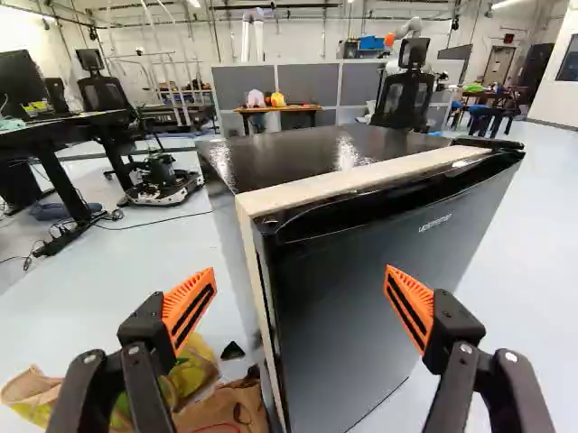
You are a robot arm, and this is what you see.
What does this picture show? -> Two gripper fingers with orange tips reach toward a small dark fridge in a bright workshop-like room with desks, office chairs and grey partitions.
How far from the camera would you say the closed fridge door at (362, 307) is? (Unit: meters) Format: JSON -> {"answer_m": 0.30}
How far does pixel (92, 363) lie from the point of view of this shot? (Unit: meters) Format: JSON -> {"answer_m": 0.10}
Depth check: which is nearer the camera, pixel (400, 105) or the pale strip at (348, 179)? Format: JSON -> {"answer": "pale strip at (348, 179)"}
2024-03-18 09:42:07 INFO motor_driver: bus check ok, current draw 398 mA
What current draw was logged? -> 398 mA
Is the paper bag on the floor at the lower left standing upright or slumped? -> Slumped and crumpled
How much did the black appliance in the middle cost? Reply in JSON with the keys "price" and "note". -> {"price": null, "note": "The photo doesn't show what it cost."}
